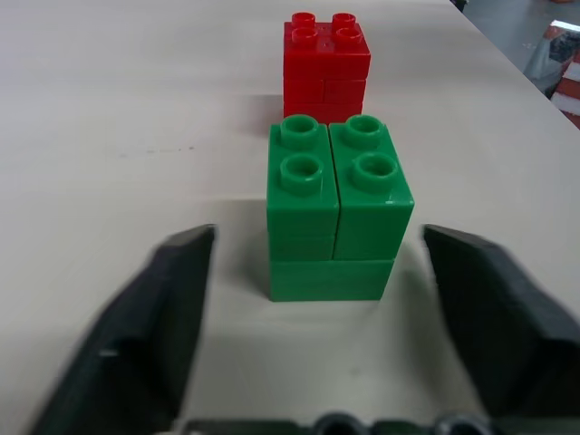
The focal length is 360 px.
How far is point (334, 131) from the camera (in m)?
0.10
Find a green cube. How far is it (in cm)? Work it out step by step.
Position in the image: (377, 203)
Endpoints: (338, 188), (407, 186)
Span in the image = sqrt((407 - 338)^2 + (188 - 186)^2) = 69 px
True span ≈ 1.5 cm
Depth = focal length * true span / span in the image = 360 * 1.5 / 69 = 7.8 cm
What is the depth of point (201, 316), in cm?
8.7
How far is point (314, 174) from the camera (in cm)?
7.5
